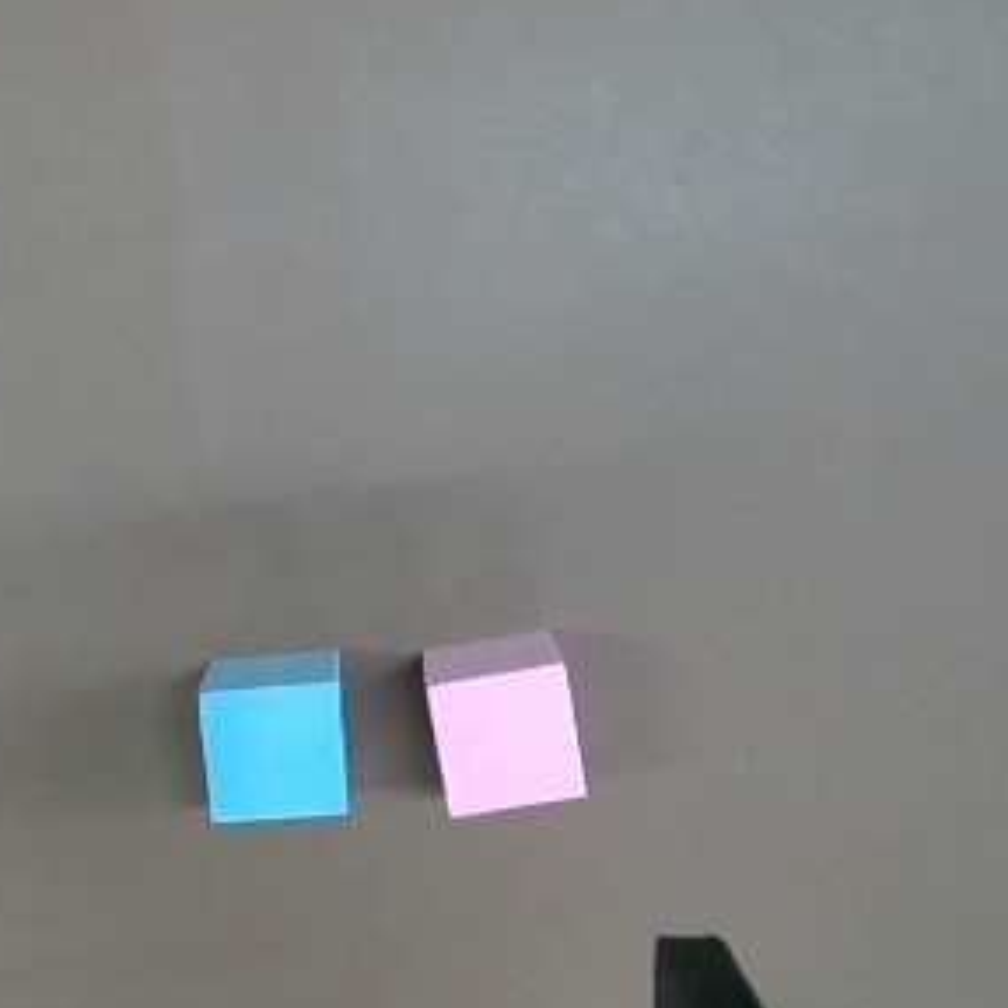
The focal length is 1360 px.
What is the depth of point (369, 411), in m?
0.627
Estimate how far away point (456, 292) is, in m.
0.619
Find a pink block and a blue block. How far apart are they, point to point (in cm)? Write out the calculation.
Pink block: pixel (498, 694), depth ~ 58.3 cm
Blue block: pixel (274, 719), depth ~ 58.8 cm
Offset in the image plane ~ 9.7 cm
Depth offset = 58.8 - 58.3 = 0.5 cm
Distance = sqrt(offset in the image plane**2 + depth offset**2) = sqrt(9.7**2 + 0.5**2) = 9.7 cm
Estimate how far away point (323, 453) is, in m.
0.631
